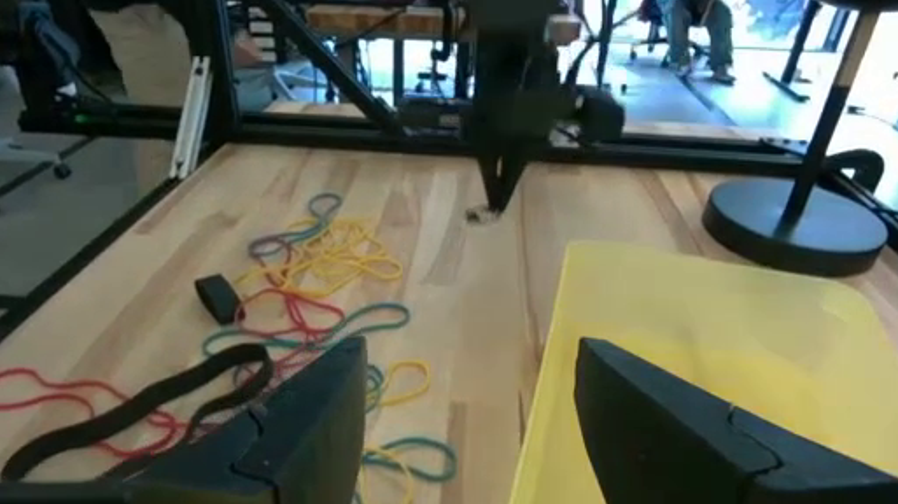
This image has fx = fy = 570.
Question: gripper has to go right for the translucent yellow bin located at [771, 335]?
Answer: Yes.

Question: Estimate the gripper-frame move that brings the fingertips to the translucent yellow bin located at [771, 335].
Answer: 228 mm to the right, 125 mm down, 258 mm forward.

